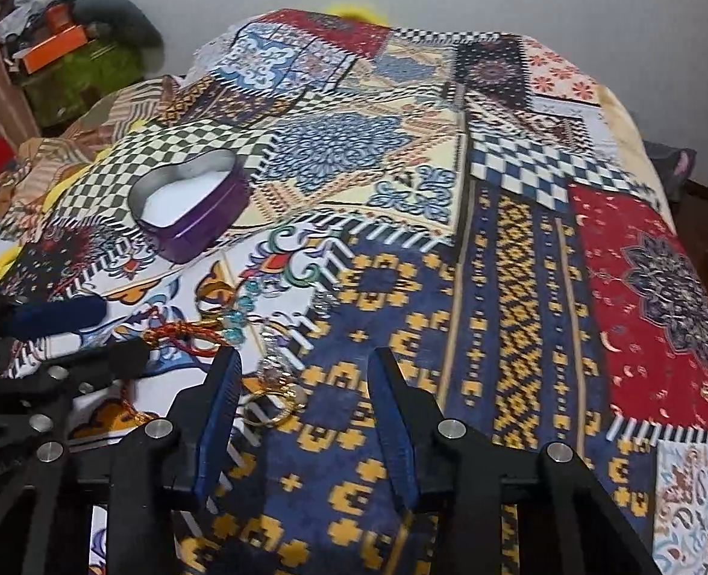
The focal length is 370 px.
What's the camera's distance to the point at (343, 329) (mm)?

About 165 millimeters from the camera.

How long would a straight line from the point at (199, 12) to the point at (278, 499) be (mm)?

My estimate is 1719 millimeters.

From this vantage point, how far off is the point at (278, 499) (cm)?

I'd say 10.5 centimeters.

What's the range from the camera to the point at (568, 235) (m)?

0.224 meters from the camera.

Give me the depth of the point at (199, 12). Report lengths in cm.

Its depth is about 115.0 centimeters.

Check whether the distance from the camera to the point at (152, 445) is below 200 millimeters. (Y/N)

Y

